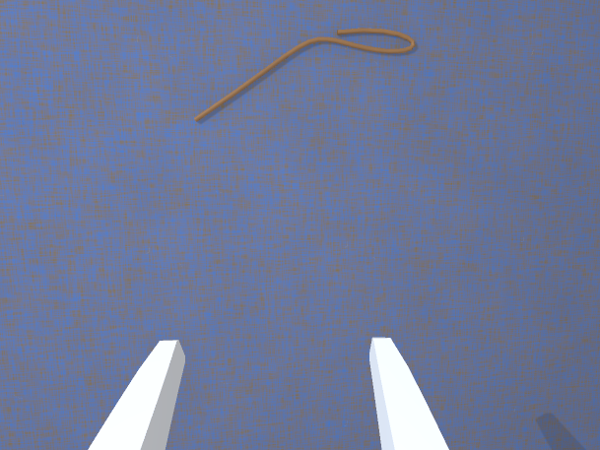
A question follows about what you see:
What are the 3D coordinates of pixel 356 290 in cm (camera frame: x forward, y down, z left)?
(36.1, 6.4, -5.4)

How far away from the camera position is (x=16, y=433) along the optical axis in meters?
0.341

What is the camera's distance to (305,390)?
1.201 feet

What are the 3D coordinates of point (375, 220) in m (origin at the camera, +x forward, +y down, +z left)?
(0.356, -0.005, -0.073)

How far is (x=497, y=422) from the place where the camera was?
39.3cm

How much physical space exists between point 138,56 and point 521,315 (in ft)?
1.447

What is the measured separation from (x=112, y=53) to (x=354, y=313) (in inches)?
12.47

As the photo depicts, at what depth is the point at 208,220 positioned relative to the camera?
33.9 cm

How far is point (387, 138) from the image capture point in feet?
1.144

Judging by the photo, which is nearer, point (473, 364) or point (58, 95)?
point (58, 95)

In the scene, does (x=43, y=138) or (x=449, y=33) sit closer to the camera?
(x=43, y=138)

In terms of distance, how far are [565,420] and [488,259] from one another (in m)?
0.205

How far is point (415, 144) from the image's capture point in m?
0.352

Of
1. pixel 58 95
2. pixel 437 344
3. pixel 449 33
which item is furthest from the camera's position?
pixel 437 344

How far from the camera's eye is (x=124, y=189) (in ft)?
1.078

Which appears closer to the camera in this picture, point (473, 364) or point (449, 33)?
point (449, 33)

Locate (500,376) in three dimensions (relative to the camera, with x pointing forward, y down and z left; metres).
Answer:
(0.387, 0.158, -0.210)

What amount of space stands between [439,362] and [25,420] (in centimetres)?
39.5

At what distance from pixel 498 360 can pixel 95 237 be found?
16.17 inches

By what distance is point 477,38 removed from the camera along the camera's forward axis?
348 mm

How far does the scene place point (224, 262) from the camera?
1.131 feet

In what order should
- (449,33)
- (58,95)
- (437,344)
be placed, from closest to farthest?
(58,95)
(449,33)
(437,344)

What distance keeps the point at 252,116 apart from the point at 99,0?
6.12 inches
